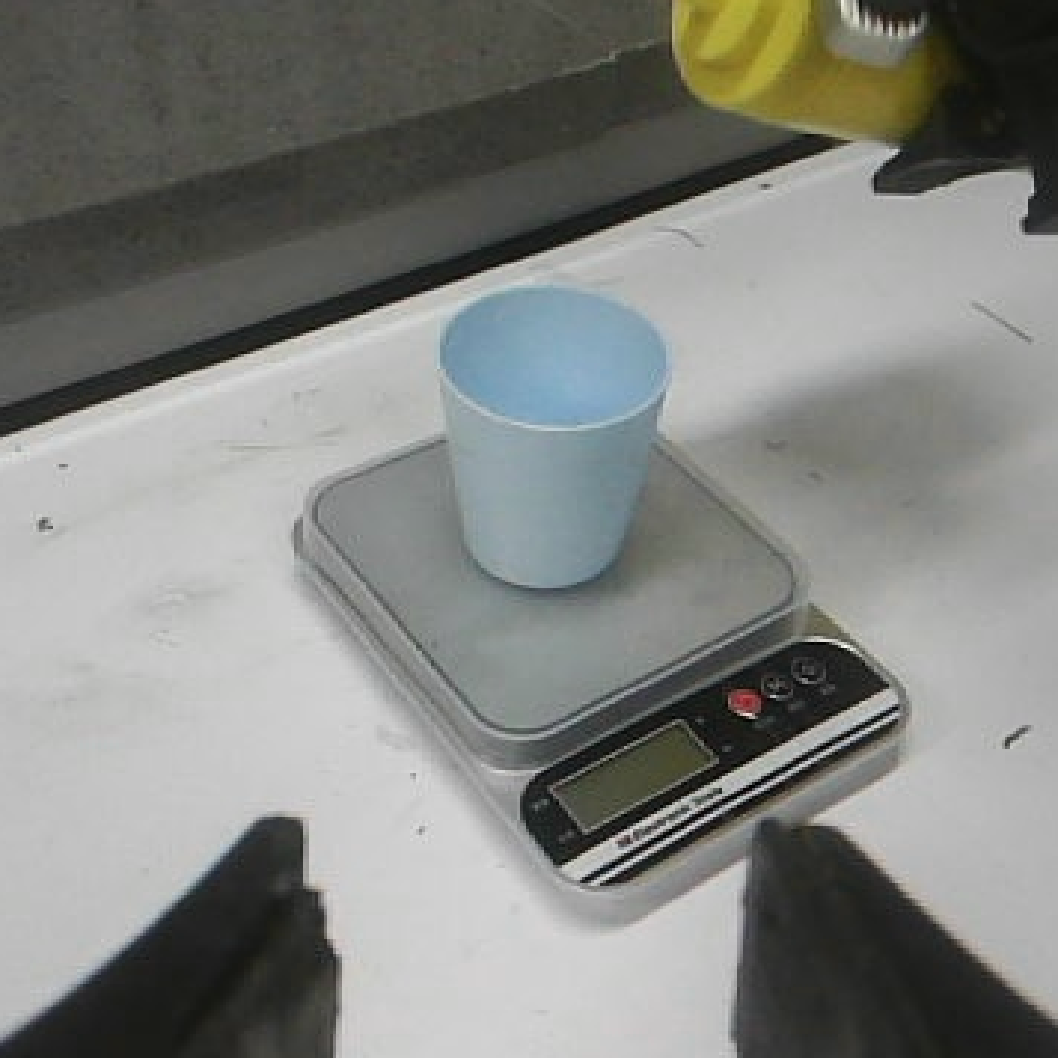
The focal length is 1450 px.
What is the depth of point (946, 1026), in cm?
8.7
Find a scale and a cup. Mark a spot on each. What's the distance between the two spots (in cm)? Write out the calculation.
Scale: at (661, 705), depth ≈ 48.6 cm
Cup: at (557, 372), depth ≈ 49.9 cm
Offset across the image ≈ 11.8 cm
Depth offset = 49.9 - 48.6 = 1.3 cm
Total distance = √(offset across the image² + depth offset²) = √(11.8² + 1.3²) = 11.9 cm
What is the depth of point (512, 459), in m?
0.448
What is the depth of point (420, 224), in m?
0.678
